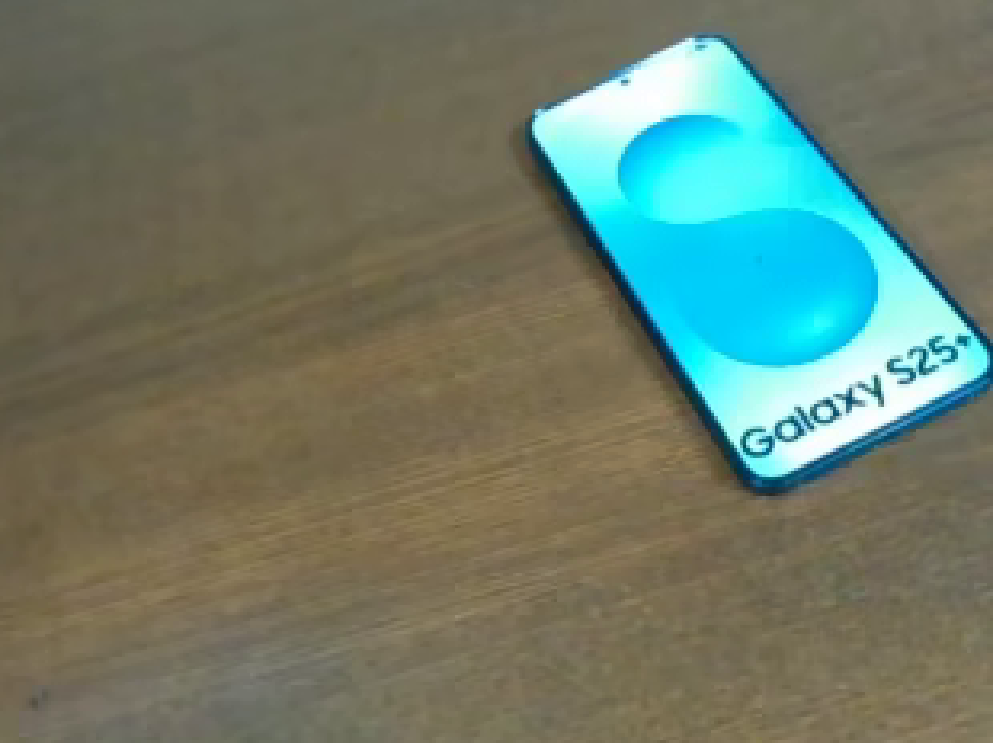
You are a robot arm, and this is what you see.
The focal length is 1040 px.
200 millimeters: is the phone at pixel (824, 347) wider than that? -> no
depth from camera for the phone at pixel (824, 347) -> about 0.281 meters
